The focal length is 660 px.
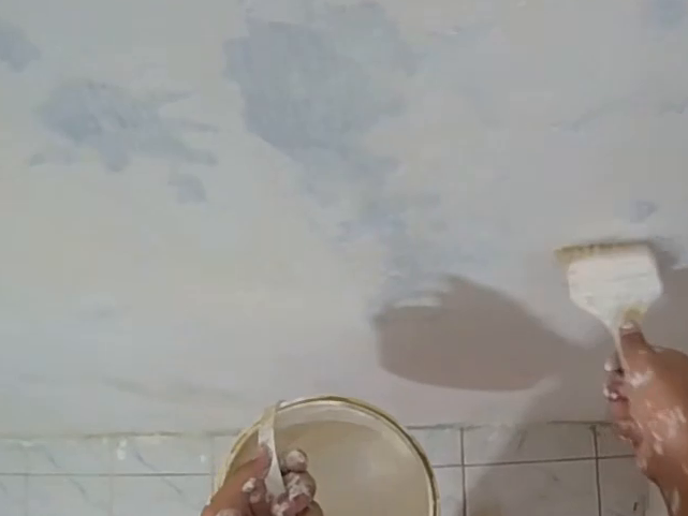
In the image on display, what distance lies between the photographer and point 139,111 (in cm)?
36.9

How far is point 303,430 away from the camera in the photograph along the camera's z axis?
2.167ft

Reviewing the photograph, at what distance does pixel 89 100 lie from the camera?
354 mm

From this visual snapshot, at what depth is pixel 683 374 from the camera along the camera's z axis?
1.350ft

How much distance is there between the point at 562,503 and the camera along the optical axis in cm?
132.6

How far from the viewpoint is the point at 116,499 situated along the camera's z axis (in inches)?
62.45
